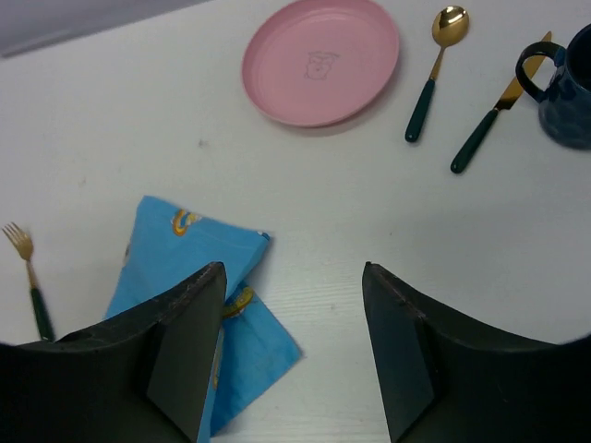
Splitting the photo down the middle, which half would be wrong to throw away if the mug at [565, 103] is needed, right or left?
Right
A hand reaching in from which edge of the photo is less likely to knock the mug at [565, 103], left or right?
Left
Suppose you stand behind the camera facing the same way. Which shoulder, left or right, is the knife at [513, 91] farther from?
Left
